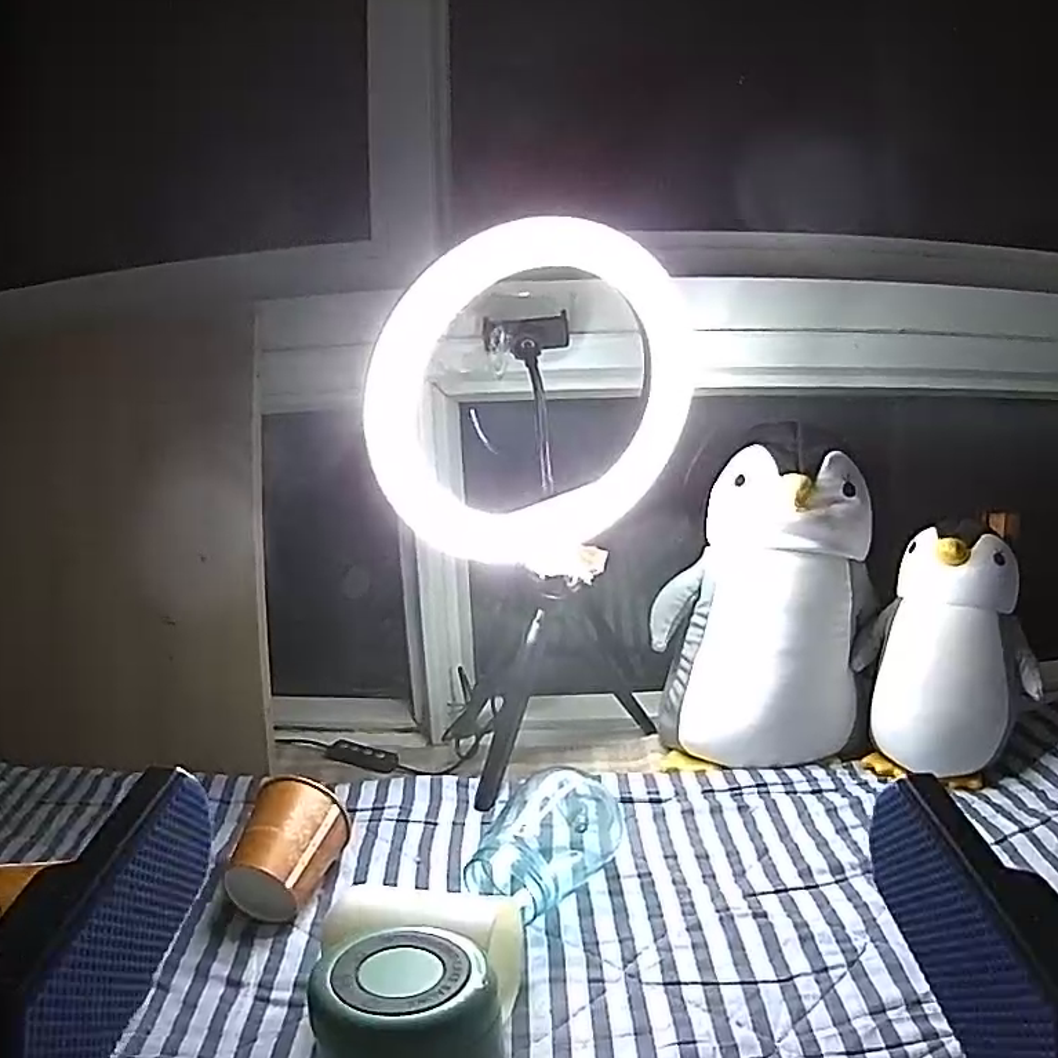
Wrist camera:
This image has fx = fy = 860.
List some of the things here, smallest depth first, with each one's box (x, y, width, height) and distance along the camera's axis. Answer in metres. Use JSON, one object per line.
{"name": "pale yellow object", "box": [320, 884, 204, 130], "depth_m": 0.397}
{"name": "clear blue plastic bottle", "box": [462, 767, 161, 157], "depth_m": 0.499}
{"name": "orange paper cup", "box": [223, 775, 126, 148], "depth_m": 0.506}
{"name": "penguin plush toy", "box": [855, 521, 188, 265], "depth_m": 0.592}
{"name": "ring light", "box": [364, 217, 331, 351], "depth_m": 0.639}
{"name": "penguin plush toy", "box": [650, 441, 223, 326], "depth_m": 0.663}

